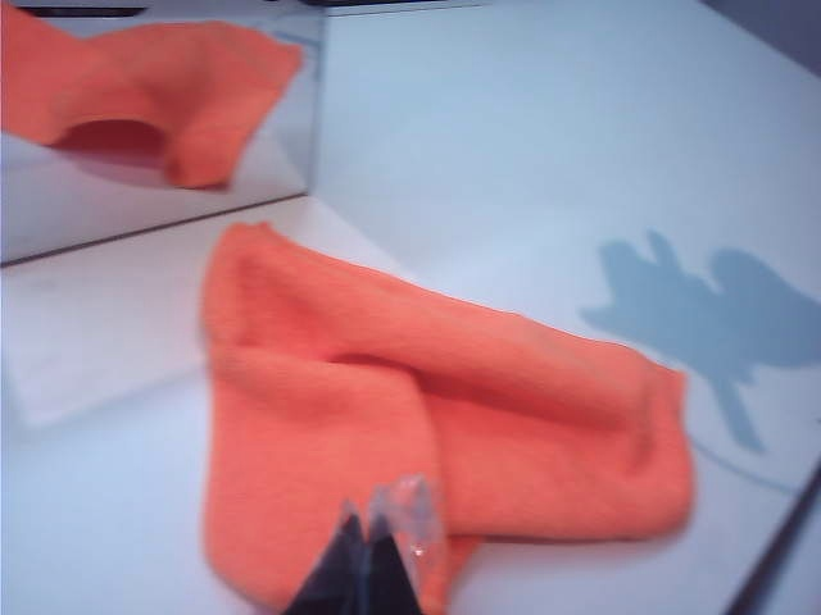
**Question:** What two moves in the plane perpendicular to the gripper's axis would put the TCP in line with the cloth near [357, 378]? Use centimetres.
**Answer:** left by 2.3 cm, down by 8.6 cm

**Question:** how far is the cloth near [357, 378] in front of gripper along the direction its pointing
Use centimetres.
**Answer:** 16.5 cm

